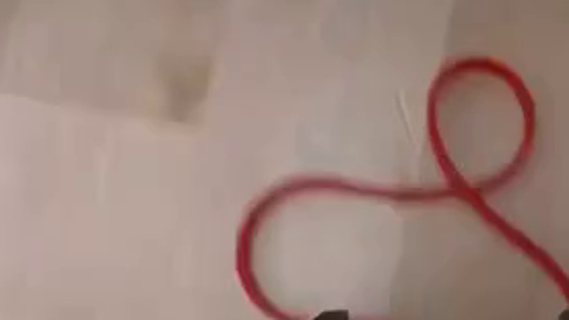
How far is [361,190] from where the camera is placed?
0.442ft

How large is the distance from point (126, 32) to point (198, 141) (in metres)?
0.03

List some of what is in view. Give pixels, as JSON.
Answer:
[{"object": "red band", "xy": [466, 195]}]

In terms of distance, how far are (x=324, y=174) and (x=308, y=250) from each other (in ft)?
0.05

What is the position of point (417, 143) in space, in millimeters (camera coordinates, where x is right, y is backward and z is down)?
(27, -134, -3)

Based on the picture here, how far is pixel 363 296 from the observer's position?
0.13 m

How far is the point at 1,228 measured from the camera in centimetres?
15.0

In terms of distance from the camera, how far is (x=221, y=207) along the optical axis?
0.461 ft

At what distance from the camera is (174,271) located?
0.458 ft

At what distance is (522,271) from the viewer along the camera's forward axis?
0.12 metres

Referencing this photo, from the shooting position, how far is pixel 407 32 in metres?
0.14

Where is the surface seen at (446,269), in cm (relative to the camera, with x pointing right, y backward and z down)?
(3.2, -12.8, 2.1)

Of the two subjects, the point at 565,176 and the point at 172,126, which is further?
the point at 172,126

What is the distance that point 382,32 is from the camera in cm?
14.1

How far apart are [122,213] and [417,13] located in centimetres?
7.4

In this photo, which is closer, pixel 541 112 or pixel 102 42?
pixel 541 112

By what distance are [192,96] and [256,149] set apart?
0.02 metres

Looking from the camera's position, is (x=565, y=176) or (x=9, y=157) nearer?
(x=565, y=176)
